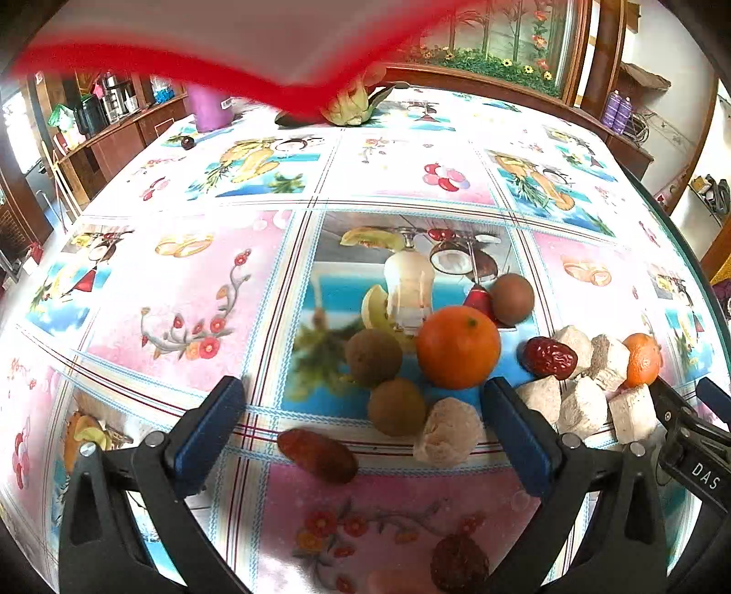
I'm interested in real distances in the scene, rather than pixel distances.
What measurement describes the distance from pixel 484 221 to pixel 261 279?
0.489ft

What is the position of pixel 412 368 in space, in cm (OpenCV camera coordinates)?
(2.2, 2.9, 11.8)

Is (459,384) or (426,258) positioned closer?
(459,384)

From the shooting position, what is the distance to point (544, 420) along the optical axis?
72mm

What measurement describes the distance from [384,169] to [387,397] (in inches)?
7.38

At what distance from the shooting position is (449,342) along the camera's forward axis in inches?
3.70

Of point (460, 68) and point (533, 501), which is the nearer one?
point (533, 501)

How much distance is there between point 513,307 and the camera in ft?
0.40

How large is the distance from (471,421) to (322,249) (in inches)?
4.67

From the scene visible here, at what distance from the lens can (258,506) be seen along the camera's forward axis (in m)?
0.08

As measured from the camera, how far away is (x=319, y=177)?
0.681 ft

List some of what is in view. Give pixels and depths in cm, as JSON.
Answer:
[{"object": "worktop", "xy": [192, 293], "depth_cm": 14.2}]

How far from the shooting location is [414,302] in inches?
5.44

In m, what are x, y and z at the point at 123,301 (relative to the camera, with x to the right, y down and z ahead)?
(-0.161, 0.000, 0.138)

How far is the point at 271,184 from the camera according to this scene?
203 mm

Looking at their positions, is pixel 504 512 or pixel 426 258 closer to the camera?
pixel 504 512

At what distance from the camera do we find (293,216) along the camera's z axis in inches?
6.97

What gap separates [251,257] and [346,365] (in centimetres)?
8.8
